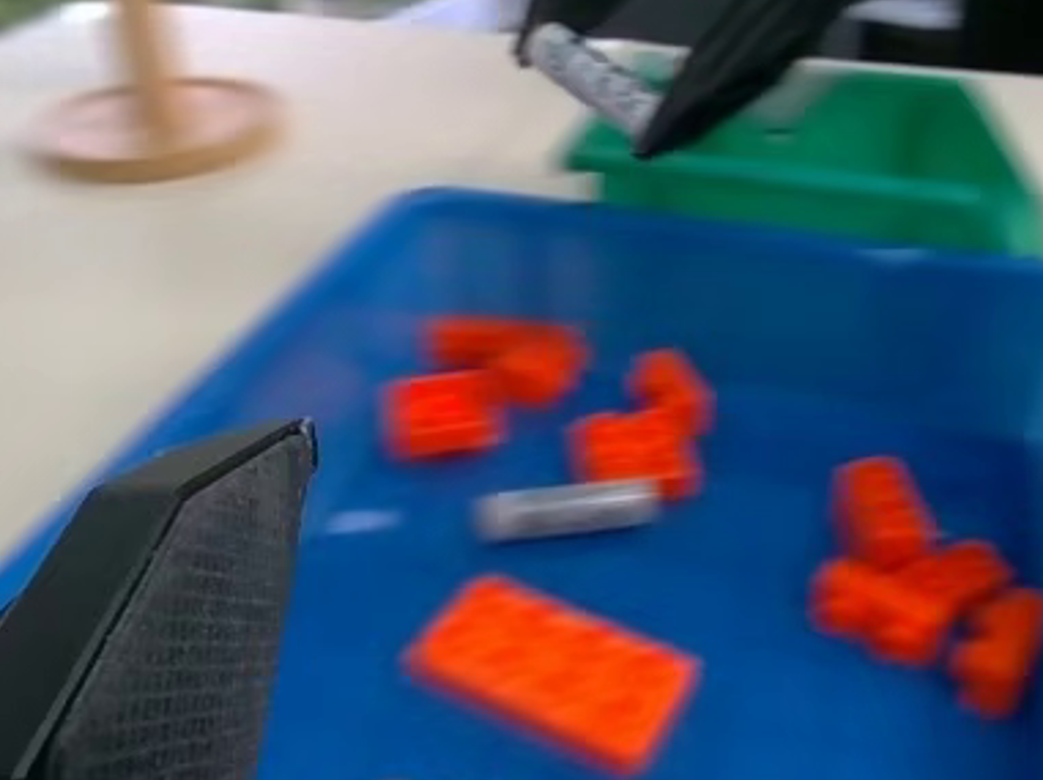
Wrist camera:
**Question:** Could you figure out which of the orange brick near (526, 658) and the battery near (581, 507) is farther away?
[1] the orange brick
[2] the battery
**Answer:** 2

**Question:** How long would the orange brick near (526, 658) be if I held it up to a ruler?
[1] 4.1 centimetres
[2] 6.3 centimetres
**Answer:** 2

**Question:** Please compute the straight-line distance between the battery near (581, 507) and the orange brick near (526, 658).
[1] 10.9 centimetres
[2] 7.7 centimetres
[3] 3.9 centimetres
[4] 5.5 centimetres
**Answer:** 4

